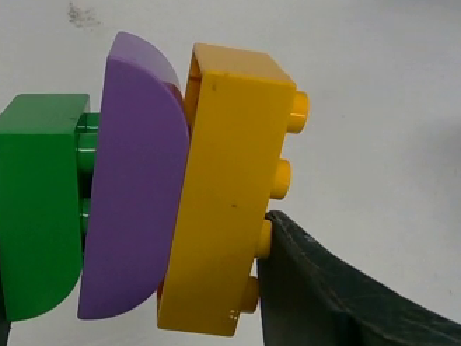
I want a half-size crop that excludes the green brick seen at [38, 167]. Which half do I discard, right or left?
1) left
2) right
1) left

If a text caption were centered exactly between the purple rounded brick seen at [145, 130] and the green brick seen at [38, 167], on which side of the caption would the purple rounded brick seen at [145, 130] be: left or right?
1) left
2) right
2) right

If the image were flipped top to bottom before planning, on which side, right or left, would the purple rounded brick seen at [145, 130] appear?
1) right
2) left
2) left

